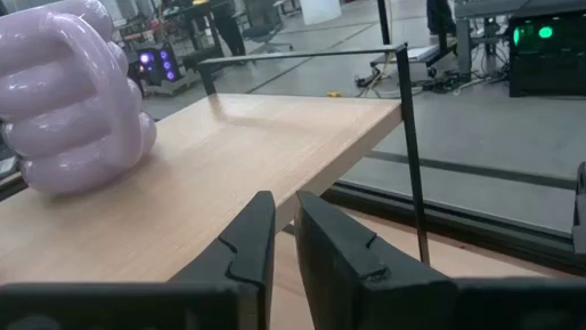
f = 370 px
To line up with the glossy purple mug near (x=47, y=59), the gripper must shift left.
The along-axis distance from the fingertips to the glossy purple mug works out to 103 millimetres.
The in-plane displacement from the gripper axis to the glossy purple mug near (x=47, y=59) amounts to 118 millimetres to the left and 27 millimetres up.
